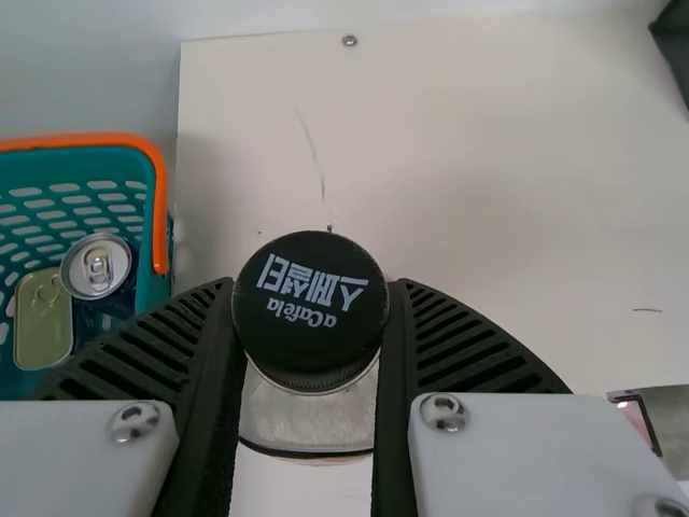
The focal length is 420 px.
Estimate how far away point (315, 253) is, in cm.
11.2
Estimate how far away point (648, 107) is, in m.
0.397
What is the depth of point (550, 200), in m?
0.361
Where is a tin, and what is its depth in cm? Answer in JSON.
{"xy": [44, 333], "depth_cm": 40.5}
